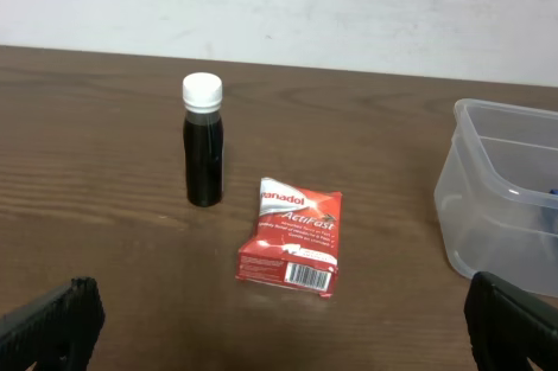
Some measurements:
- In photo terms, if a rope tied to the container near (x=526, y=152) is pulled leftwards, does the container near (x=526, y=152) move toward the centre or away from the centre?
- Toward the centre
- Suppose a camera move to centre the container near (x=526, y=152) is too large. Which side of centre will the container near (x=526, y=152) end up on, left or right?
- Left
